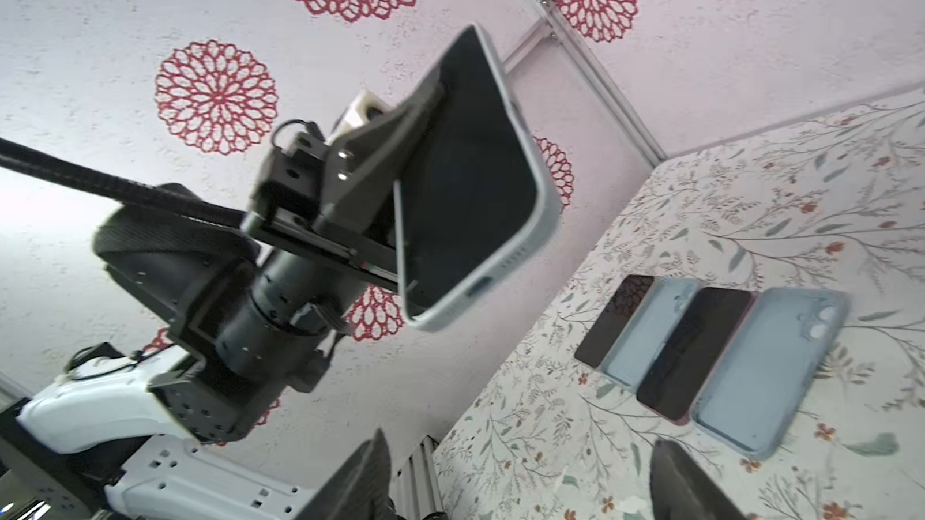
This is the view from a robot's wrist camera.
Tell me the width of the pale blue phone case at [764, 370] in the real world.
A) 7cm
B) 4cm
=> A
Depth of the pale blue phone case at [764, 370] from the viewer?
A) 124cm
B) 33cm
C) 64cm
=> B
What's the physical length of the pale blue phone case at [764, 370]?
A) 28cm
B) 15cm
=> B
